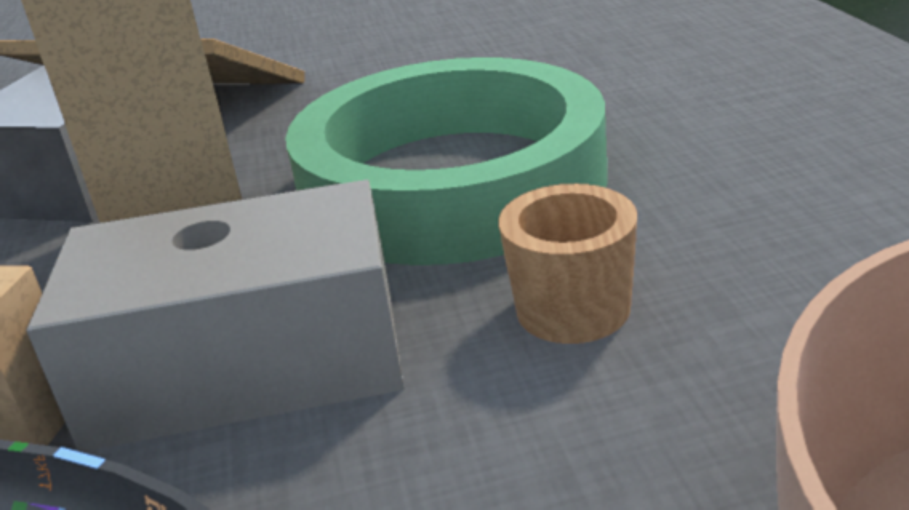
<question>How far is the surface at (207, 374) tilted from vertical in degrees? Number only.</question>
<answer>0</answer>
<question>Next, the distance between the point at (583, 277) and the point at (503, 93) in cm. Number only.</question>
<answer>12.7</answer>
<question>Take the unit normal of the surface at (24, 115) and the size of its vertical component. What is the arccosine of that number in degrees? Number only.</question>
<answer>0</answer>
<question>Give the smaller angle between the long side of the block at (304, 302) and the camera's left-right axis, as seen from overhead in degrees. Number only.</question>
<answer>8</answer>
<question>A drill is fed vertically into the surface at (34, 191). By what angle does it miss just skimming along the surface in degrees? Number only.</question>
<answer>0</answer>
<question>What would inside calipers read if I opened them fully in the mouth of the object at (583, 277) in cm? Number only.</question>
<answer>2.4</answer>
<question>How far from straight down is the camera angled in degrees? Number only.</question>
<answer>58</answer>
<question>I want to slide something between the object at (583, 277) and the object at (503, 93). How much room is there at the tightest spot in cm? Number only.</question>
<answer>1.7</answer>
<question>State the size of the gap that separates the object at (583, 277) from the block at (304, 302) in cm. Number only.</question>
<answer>2.9</answer>
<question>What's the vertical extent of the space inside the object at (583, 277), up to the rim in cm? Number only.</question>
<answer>2.4</answer>
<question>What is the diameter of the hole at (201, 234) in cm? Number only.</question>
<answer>1.3</answer>
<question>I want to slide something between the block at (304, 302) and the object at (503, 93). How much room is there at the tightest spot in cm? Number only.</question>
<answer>1.3</answer>
